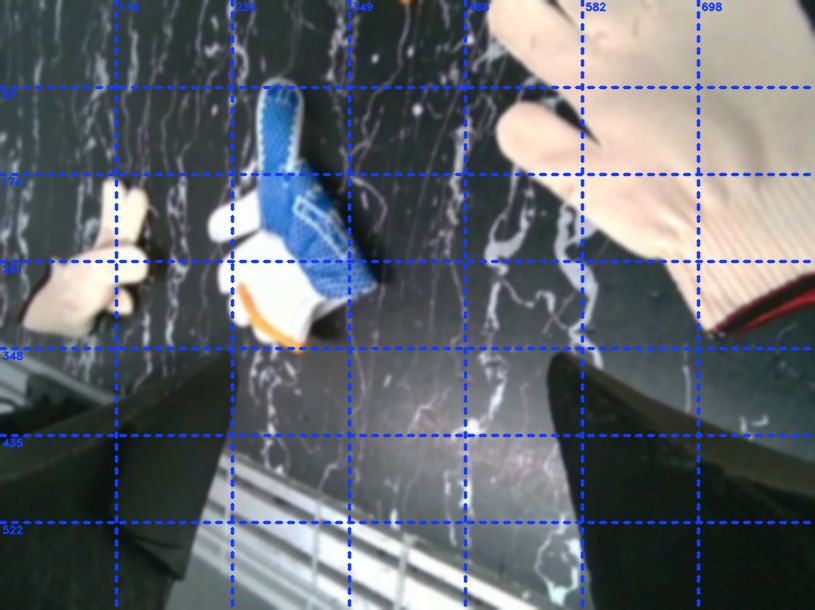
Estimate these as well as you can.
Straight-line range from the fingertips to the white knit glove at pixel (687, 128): 19.6 centimeters.
